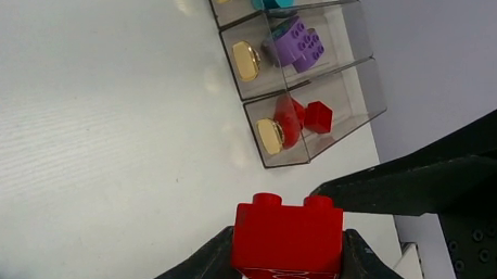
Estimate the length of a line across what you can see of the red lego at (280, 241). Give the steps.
Actual size ~ 3.1 cm
Edges: (233, 238), (342, 246)
Apparent size = sqrt((342 - 233)**2 + (246 - 238)**2) = 109 px
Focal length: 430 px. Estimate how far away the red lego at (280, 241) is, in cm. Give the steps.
Depth = focal length * actual size / apparent size = 430 * 3.1 / 109 = 12.2 cm
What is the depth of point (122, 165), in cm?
35.3
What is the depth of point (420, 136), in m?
0.715
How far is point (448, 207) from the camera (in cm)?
19.6
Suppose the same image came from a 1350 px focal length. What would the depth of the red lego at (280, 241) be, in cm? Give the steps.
Depth = focal length * actual size / apparent size = 1350 * 3.1 / 109 = 38.4 cm
